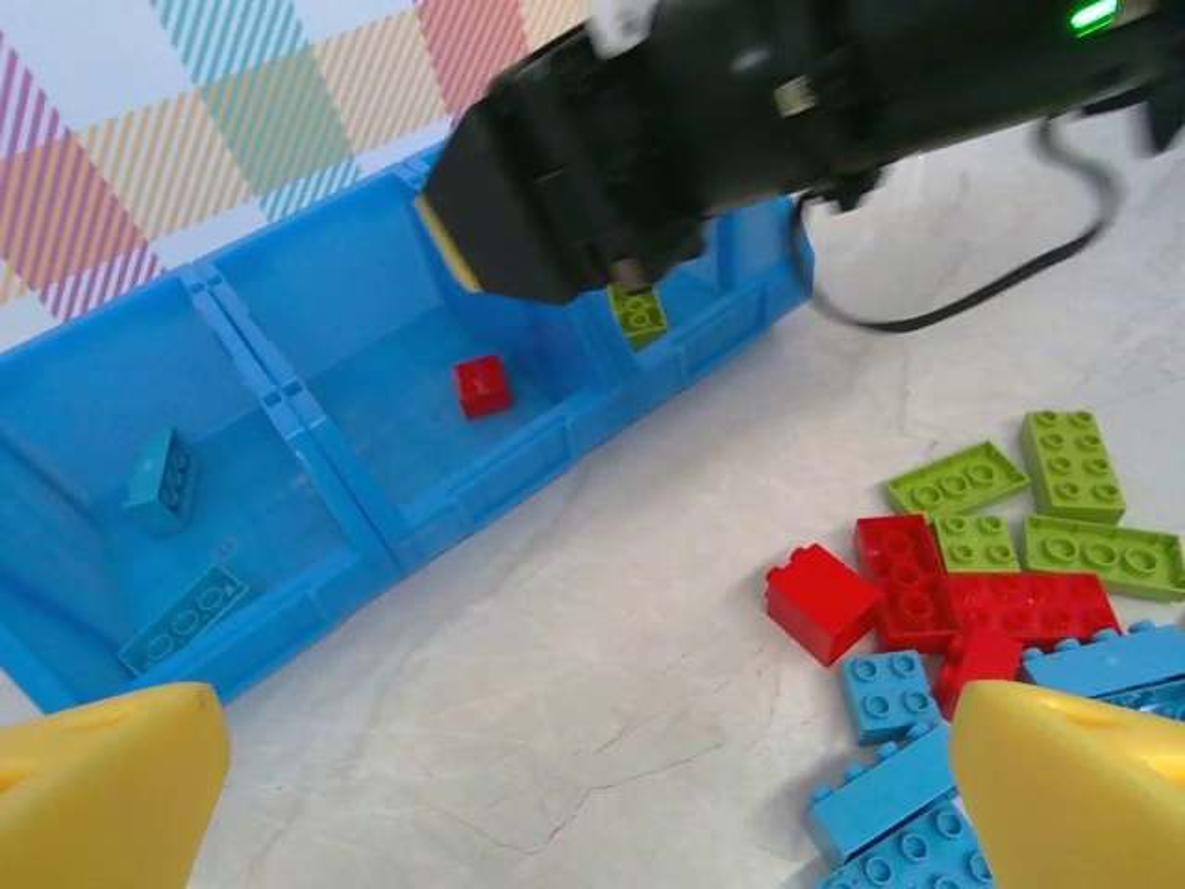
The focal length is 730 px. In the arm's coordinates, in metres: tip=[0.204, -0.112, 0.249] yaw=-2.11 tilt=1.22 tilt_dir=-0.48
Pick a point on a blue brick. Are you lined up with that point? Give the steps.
Blue brick: at (885, 686)
Where the gripper would land if lowered vertically: below the picture
Offset right in the picture ≈ 0.094 m
Offset up in the picture ≈ 0.098 m
Picture right, in the arm's axes = (cos(yaw), sin(yaw)) = (cos(-2.11), sin(-2.11)) = (-0.513, -0.858)
Picture up, in the arm's axes = (-sin(yaw), cos(yaw)) = (0.858, -0.513)
Move = offset right × picture right + offset up × picture up = 0.094 × (-0.513, -0.858) + 0.098 × (0.858, -0.513) = (0.036, -0.131) m
Target = tip + move = (0.204, -0.112) + (0.036, -0.131) = (0.240, -0.243) m
Length of the move = √(0.036² + (-0.131)²) = 0.136 m
Lined up (within 0.02 m)? 0.136 ≥ 0.02, so no
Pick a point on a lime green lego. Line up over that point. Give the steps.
Lime green lego: at (1137, 563)
Where the gripper would land if lowered vertically: below the picture
Offset right in the picture ≈ 0.224 m
Offset up in the picture ≈ 0.152 m
Picture right, in the arm's axes = (cos(yaw), sin(yaw)) = (cos(-2.11), sin(-2.11)) = (-0.513, -0.858)
Picture up, in the arm's axes = (-sin(yaw), cos(yaw)) = (0.858, -0.513)
Move = offset right × picture right + offset up × picture up = 0.224 × (-0.513, -0.858) + 0.152 × (0.858, -0.513) = (0.016, -0.270) m
Target = tip + move = (0.204, -0.112) + (0.016, -0.270) = (0.220, -0.382) m
Length of the move = √(0.016² + (-0.270)²) = 0.270 m
Already lined up (within 0.02 m)? 0.270 ≥ 0.02, so no
